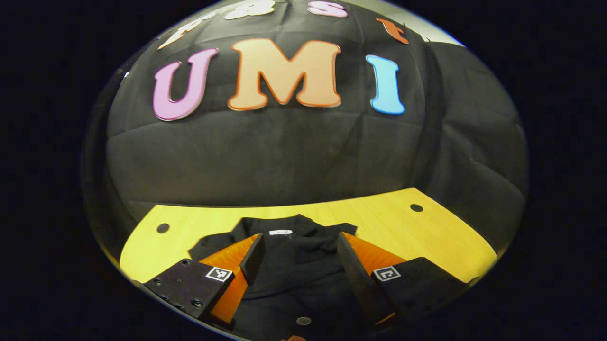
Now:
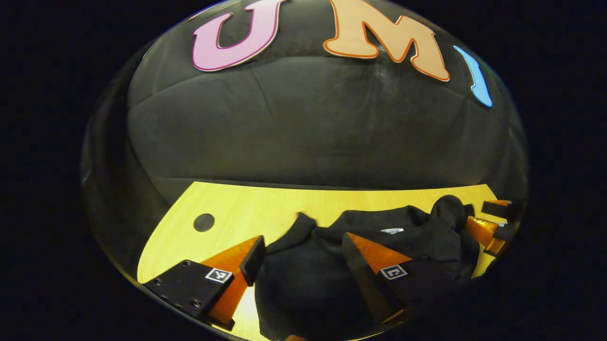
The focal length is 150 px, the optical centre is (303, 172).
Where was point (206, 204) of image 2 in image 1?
[166, 217]
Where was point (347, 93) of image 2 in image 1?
[247, 137]
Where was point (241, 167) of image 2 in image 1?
[188, 193]
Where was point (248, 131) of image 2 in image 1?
[190, 168]
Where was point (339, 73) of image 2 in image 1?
[242, 123]
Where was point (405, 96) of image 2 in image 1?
[294, 131]
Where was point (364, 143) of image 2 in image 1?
[265, 172]
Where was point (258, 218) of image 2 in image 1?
[195, 224]
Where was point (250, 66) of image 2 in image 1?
[188, 119]
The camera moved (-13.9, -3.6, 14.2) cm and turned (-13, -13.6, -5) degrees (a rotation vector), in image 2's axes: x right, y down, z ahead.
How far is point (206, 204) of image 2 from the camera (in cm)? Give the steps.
Same point in image 1: (166, 217)
Lens distortion: too large to triangulate
Depth ≈ 27.0 cm
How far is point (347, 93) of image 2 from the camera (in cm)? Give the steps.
Same point in image 1: (247, 137)
Lens distortion: too large to triangulate
Depth ≈ 24.9 cm
